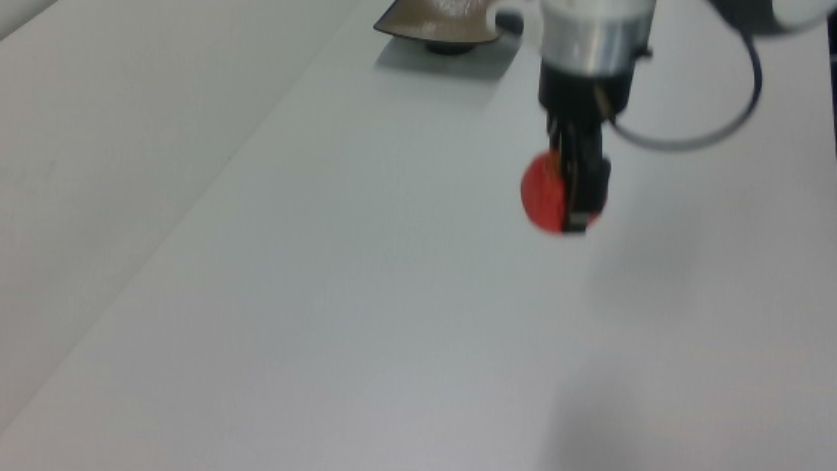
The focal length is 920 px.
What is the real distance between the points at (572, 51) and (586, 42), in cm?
1.4
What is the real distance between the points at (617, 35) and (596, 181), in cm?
12.6
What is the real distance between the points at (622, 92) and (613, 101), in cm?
1.1
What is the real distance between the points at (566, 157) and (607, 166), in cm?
4.8
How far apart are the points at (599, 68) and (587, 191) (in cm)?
10.8
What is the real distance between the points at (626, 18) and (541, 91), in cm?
10.7
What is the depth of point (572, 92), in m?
0.74
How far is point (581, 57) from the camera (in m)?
0.71
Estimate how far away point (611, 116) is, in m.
0.76
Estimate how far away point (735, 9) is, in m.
0.63
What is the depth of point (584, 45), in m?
0.70
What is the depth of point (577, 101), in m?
0.75
